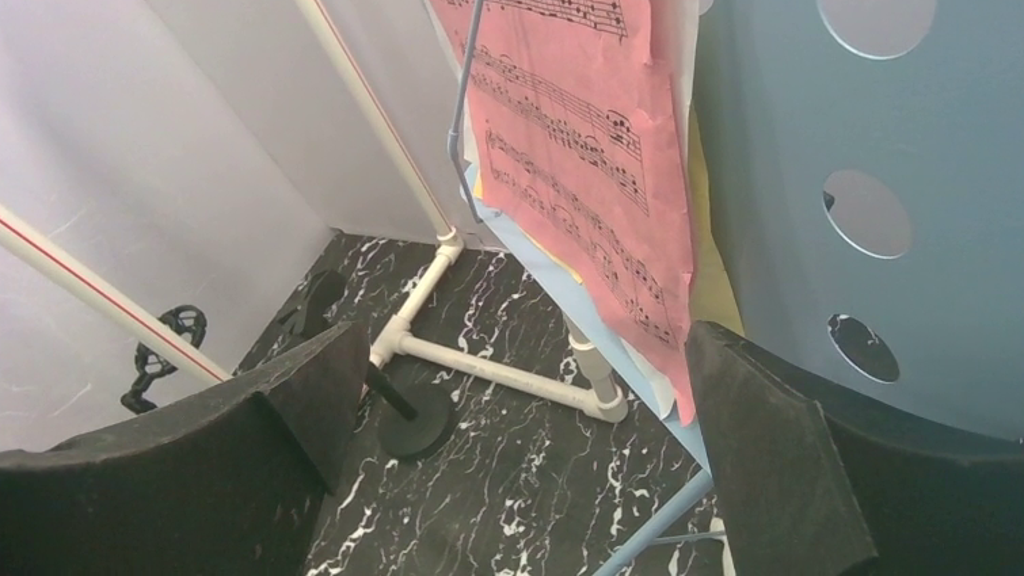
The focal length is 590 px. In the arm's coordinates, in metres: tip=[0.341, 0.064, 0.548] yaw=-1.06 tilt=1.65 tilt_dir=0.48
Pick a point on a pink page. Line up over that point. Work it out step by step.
Pink page: at (570, 91)
Where the gripper would land: below the image
Offset right in the image: about 0.020 m
Offset up in the image: about 0.093 m
Image right, in the arm's axes = (cos(yaw), sin(yaw)) = (cos(-1.06), sin(-1.06)) = (0.489, -0.872)
Image up, in the arm's axes = (-sin(yaw), cos(yaw)) = (0.872, 0.489)
Move = offset right * image right + offset up * image up = 0.020 * (0.489, -0.872) + 0.093 * (0.872, 0.489) = (0.091, 0.028) m
Target = tip + move = (0.341, 0.064) + (0.091, 0.028) = (0.432, 0.092) m
Distance to move = sqrt(0.091^2 + 0.028^2) = 0.095 m
Already lined up (within 0.02 m)? 0.095 >= 0.02, so no
